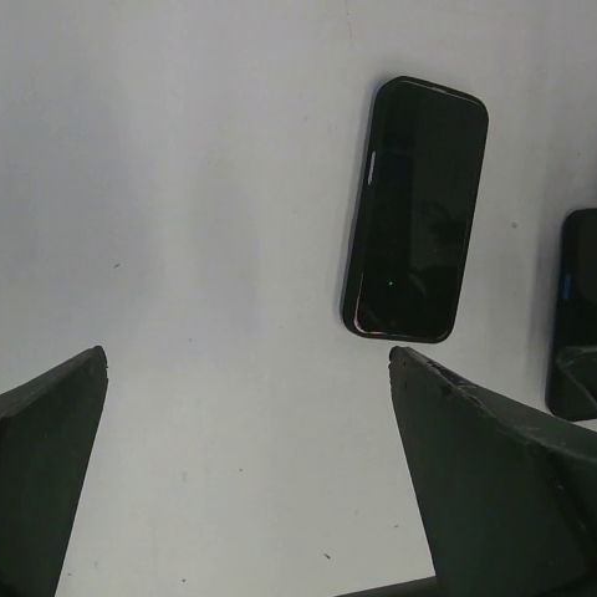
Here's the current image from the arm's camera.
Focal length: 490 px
Input: What size is the phone at pixel (428, 129) along its longest edge?
Output: Around 152 mm.
Input: Work out how far the phone at pixel (428, 129) is from the camera's viewpoint.
Output: Around 284 mm.
